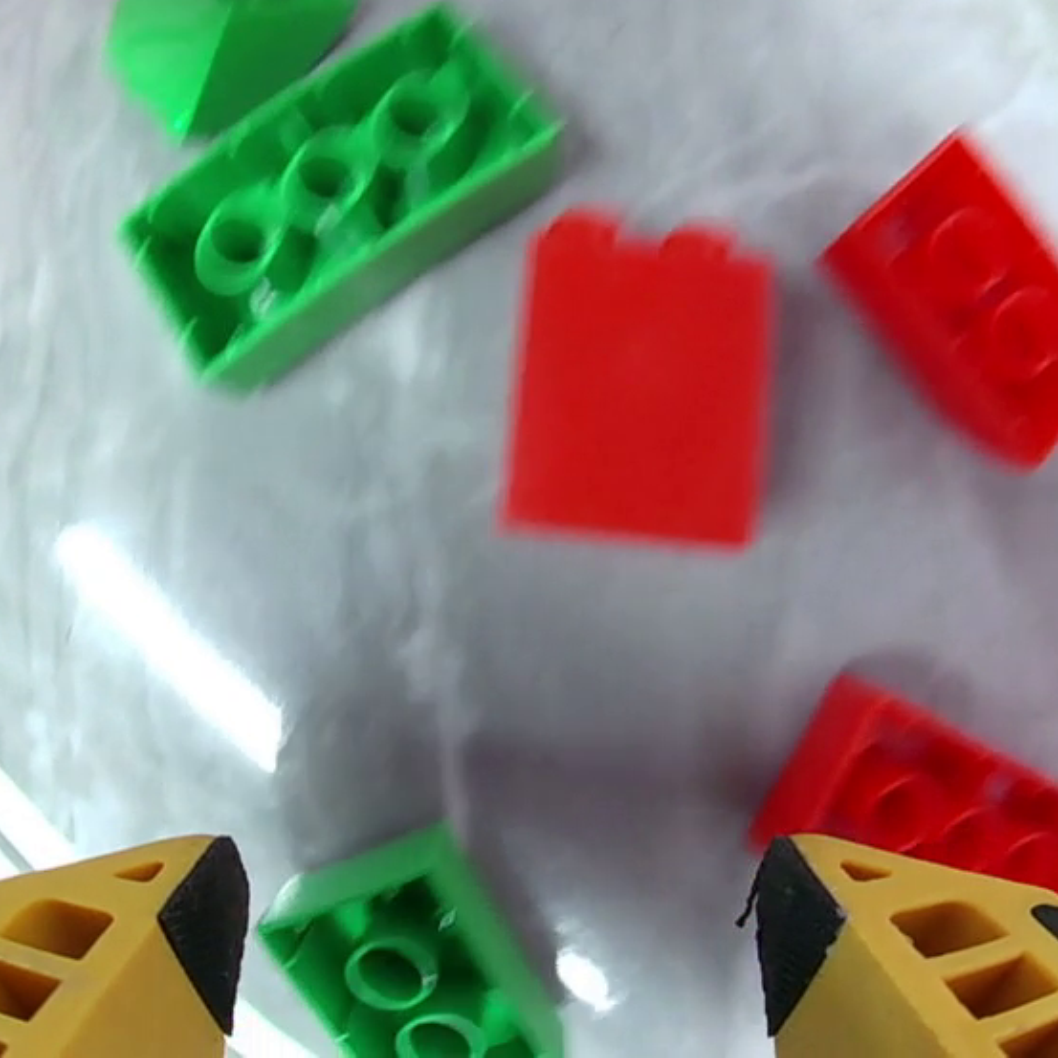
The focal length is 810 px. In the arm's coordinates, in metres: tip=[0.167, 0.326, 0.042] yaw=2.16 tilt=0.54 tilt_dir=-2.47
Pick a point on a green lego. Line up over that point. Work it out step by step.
Green lego: at (358, 178)
Where the gripper would land: (517, 789)
Gap right in the picture: about -0.022 m
Gap up in the picture: about 0.094 m
Picture right, in the arm's axes = (cos(yaw), sin(yaw)) = (cos(2.16), sin(2.16)) = (-0.556, 0.831)
Picture up, in the arm's axes = (-sin(yaw), cos(yaw)) = (-0.831, -0.556)
Move = gap right * picture right + gap up * picture up = -0.022 * (-0.556, 0.831) + 0.094 * (-0.831, -0.556) = (-0.066, -0.071) m
Goal = tip + move = (0.167, 0.326) + (-0.066, -0.071) = (0.101, 0.255) m
Distance to move = sqrt((-0.066)^2 + (-0.071)^2) = 0.097 m
Lined up already (within 0.02 m)? 0.097 >= 0.02, so no
